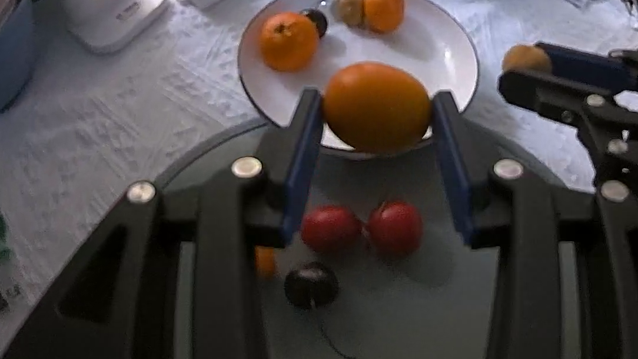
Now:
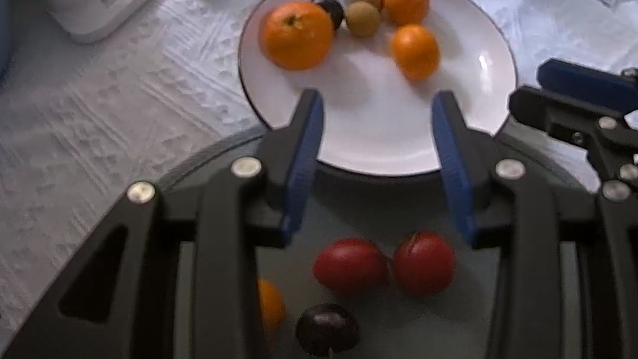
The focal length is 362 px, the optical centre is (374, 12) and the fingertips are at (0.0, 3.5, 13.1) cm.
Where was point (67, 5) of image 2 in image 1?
[86, 20]
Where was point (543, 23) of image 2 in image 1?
[512, 26]
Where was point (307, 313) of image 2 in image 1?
[293, 269]
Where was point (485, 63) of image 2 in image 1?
[452, 64]
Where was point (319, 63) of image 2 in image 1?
[307, 65]
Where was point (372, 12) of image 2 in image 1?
[355, 20]
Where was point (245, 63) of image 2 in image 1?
[243, 67]
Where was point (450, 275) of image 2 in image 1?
[419, 237]
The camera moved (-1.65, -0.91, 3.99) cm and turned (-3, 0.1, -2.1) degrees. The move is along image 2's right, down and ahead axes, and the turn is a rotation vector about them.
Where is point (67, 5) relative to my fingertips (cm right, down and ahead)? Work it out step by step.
In image 1: (86, 20)
Lens distortion: too large to triangulate
Depth by eye ≈ 21.8 cm
Right of the camera ≈ -25.2 cm
Down from the camera ≈ -0.6 cm
Offset = (right, down, depth) − fingertips = (-25.2, -0.6, 21.8) − (0.0, 3.5, 13.1) = (-25.2, -4.1, 8.7) cm
Between the fingers? no
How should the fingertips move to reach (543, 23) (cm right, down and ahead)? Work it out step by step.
In image 1: (512, 26)
Lens distortion: too large to triangulate
Depth by eye ≈ 30.8 cm
Right of the camera ≈ 15.6 cm
Down from the camera ≈ 1.1 cm
Offset = (right, down, depth) − fingertips = (15.6, 1.1, 30.8) − (0.0, 3.5, 13.1) = (15.6, -2.4, 17.7) cm
Between the fingers? no
